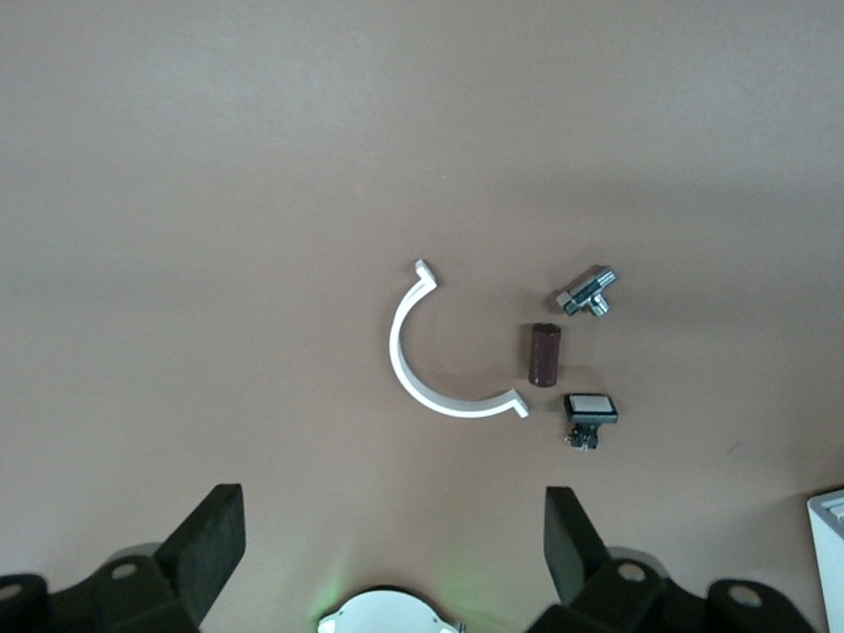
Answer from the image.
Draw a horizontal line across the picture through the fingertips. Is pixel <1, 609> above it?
No.

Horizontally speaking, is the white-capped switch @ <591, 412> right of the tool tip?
Yes

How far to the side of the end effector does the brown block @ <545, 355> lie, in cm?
About 12.9 cm to the right.

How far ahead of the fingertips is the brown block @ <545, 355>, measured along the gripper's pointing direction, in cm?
Roughly 35.0 cm ahead of the tips.

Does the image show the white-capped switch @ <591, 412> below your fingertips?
No.

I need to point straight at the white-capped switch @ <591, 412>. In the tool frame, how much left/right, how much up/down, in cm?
You'd move 18.1 cm to the right and 6.3 cm down.

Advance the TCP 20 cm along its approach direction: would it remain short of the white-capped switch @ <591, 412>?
Yes

